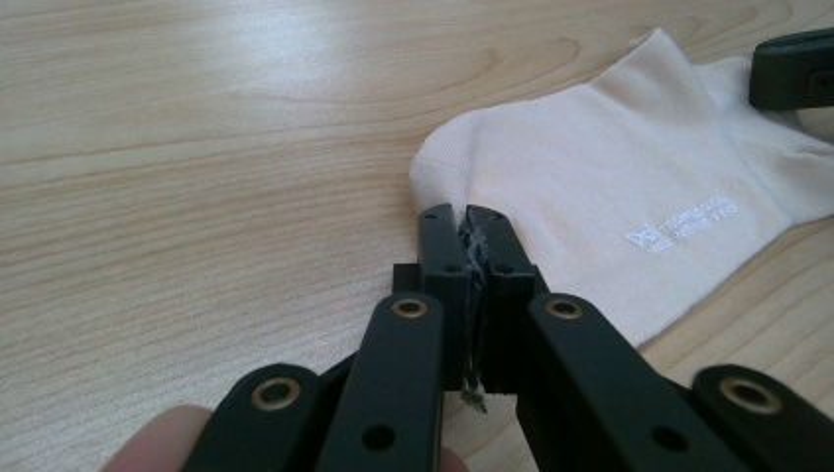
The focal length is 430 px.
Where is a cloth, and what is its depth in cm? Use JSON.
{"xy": [648, 181], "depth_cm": 14.0}
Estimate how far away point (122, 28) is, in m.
0.136
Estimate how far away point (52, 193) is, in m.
0.105
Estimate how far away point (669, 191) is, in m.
0.140
